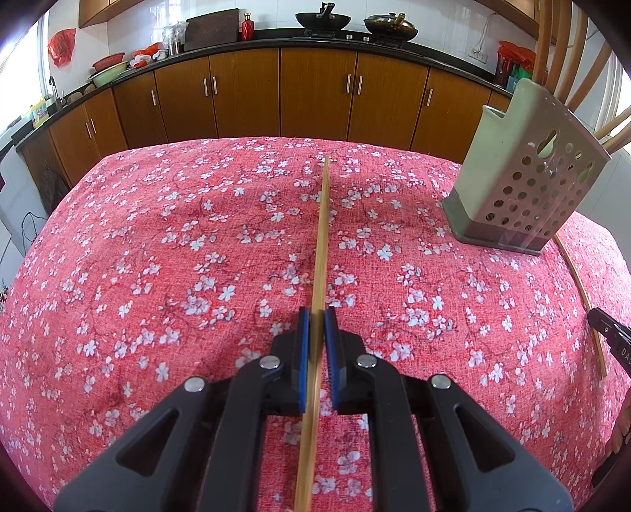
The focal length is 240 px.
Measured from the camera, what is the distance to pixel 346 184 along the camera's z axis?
0.671ft

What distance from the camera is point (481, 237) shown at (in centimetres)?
17.0

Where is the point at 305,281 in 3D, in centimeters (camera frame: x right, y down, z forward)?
(-0.5, 1.4, 14.2)

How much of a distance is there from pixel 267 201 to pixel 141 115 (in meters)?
1.605

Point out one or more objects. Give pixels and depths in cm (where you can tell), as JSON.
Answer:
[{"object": "grey perforated utensil holder", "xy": [525, 185]}, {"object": "long bamboo chopstick", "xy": [322, 236], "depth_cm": 15.7}]

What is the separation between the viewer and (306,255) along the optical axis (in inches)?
6.07

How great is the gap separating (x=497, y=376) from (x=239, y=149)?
0.306m

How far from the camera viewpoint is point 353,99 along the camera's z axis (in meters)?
1.041

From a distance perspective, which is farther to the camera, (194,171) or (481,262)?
(194,171)

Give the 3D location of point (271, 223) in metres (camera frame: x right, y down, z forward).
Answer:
(-0.030, -0.024, 0.170)

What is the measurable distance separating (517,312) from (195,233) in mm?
247

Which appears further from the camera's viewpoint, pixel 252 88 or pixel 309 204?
pixel 252 88

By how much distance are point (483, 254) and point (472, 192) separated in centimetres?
5.2

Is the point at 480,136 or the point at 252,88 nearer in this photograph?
the point at 480,136

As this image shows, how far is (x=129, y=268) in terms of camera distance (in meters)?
0.137

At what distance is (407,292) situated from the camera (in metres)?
0.140

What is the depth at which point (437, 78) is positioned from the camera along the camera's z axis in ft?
2.847

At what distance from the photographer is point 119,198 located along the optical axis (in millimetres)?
185
